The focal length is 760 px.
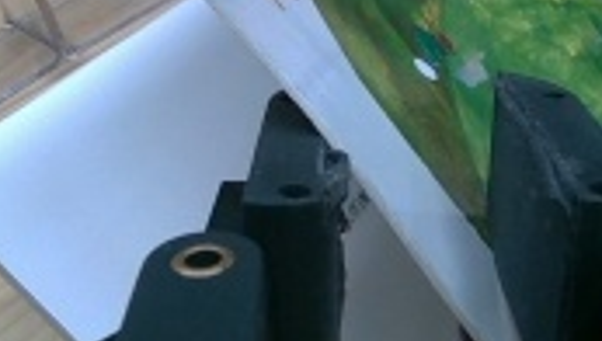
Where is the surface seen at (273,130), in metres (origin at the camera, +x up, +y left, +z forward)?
(0.005, 0.003, 0.092)

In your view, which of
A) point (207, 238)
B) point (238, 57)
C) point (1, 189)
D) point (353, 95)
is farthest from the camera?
point (238, 57)

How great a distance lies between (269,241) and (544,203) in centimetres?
2.9

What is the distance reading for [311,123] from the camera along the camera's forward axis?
0.093 metres

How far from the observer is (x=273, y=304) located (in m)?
0.077

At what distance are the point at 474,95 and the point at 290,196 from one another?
7.0 centimetres

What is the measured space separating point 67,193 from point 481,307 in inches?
3.70

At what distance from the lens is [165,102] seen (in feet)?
0.558

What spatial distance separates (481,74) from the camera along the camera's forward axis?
149 mm

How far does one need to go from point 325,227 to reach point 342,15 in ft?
0.202

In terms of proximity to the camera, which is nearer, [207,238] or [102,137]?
[207,238]

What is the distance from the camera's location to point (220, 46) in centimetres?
17.9

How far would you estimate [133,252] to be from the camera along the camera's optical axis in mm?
142

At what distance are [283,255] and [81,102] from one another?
0.352ft

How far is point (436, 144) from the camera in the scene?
0.366 ft

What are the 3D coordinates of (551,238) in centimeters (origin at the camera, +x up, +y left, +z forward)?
(-0.7, -2.6, 7.8)

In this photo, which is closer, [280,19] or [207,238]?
[207,238]

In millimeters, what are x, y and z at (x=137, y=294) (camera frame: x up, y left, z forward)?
(-10, 14, 66)

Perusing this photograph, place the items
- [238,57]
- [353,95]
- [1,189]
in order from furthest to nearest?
[238,57] > [1,189] > [353,95]

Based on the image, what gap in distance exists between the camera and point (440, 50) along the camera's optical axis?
0.146 meters

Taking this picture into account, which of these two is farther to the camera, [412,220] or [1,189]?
[1,189]

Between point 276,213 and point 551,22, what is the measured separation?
0.130 m

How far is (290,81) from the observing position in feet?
0.307
